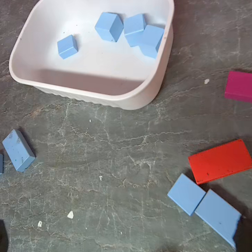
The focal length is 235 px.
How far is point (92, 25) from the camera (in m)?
0.41
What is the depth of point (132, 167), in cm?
29.9
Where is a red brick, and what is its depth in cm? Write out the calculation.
Location: (220, 159)
Edges: (192, 171), (249, 152)
Size in pixels = sqrt((249 - 192)**2 + (171 - 152)**2) = 60 px
Physical size ~ 6.1 cm
Depth = focal length * physical size / size in pixels = 235 * 6.1 / 60 = 23.9 cm
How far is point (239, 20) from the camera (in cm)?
31.9
